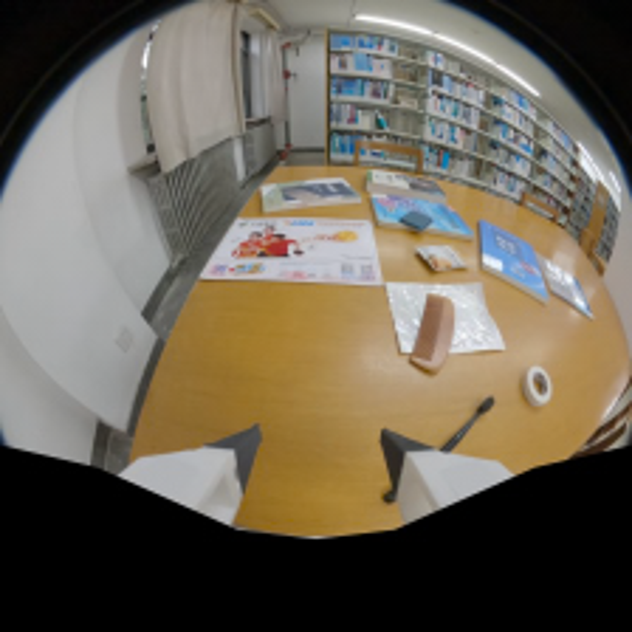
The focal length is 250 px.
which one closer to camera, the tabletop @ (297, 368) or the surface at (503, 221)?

Looks like the tabletop @ (297, 368).

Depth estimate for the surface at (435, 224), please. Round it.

Roughly 20 inches from the viewpoint.

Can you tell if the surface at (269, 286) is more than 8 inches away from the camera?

yes

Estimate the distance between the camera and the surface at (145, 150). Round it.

The camera is 32 inches from the surface at (145, 150).

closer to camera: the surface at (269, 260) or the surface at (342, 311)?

Closer: the surface at (342, 311)

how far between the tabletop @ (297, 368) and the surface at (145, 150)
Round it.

Around 56 inches, point to point.

